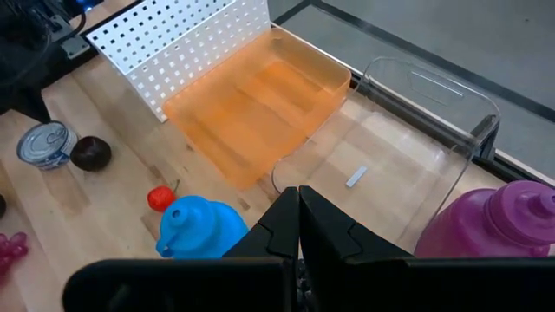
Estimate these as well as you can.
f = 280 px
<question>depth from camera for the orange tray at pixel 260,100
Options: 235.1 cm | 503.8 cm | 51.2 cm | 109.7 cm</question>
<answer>51.2 cm</answer>
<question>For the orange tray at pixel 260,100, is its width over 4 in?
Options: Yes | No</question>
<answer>Yes</answer>
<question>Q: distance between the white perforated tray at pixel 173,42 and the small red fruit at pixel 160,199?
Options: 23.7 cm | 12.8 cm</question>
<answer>23.7 cm</answer>
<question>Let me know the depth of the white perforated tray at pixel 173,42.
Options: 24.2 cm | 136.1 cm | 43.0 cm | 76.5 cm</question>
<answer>43.0 cm</answer>
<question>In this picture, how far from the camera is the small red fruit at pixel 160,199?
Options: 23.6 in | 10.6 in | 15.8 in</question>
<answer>15.8 in</answer>
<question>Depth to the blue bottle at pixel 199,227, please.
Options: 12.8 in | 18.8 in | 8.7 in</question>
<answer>8.7 in</answer>
